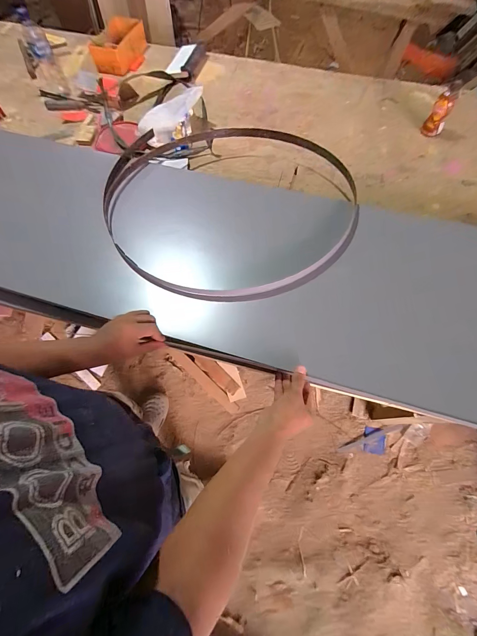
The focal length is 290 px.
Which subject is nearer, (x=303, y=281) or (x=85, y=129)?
(x=303, y=281)

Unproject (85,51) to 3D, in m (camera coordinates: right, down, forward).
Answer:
(-0.701, -1.218, 1.304)

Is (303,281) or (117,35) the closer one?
(303,281)

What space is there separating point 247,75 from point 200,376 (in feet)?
4.37

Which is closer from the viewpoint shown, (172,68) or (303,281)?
(303,281)

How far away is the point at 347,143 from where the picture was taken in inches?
38.33

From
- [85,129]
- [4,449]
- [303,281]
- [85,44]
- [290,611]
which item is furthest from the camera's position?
[85,44]

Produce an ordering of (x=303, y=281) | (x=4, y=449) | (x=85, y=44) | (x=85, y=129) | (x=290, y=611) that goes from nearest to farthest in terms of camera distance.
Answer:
(x=4, y=449)
(x=303, y=281)
(x=85, y=129)
(x=290, y=611)
(x=85, y=44)

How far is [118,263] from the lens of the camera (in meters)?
1.06

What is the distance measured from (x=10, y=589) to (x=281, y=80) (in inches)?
61.02

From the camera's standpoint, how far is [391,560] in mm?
1166

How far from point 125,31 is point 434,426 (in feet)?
7.29

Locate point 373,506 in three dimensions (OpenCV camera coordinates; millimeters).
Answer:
(587, 819, 1245)

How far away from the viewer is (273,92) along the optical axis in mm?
1157

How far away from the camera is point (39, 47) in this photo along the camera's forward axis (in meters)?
1.03

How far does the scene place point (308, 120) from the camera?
1.01m

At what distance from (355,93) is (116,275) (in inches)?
44.92

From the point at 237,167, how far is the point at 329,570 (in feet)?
5.24

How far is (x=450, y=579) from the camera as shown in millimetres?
1163

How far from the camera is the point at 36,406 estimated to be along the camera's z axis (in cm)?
28.3

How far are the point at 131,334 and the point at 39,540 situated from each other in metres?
0.36

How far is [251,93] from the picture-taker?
1.12 metres

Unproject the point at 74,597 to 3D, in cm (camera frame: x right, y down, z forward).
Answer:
(-11.0, 18.8, 19.3)
